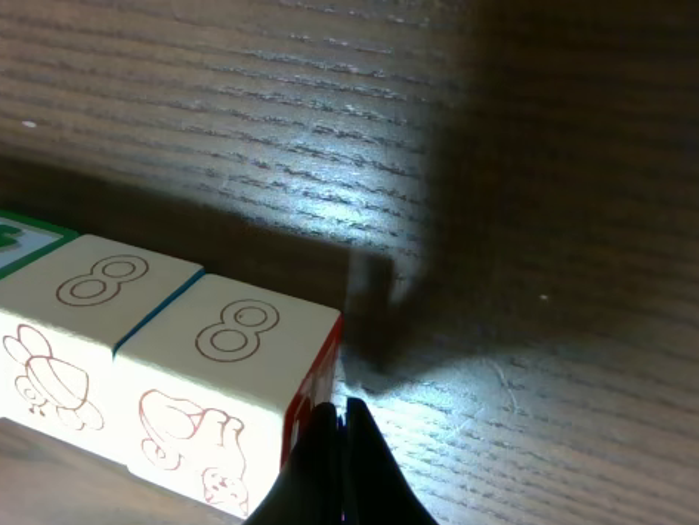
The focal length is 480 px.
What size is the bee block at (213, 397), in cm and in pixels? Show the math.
Actual span ≈ 4.2 cm
Endpoints: (177, 492), (257, 288)
Apparent span = √((257 − 177)² + (492 − 288)²) = 219 px
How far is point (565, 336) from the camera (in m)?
0.082
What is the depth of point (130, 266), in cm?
9.9
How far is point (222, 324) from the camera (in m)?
0.090
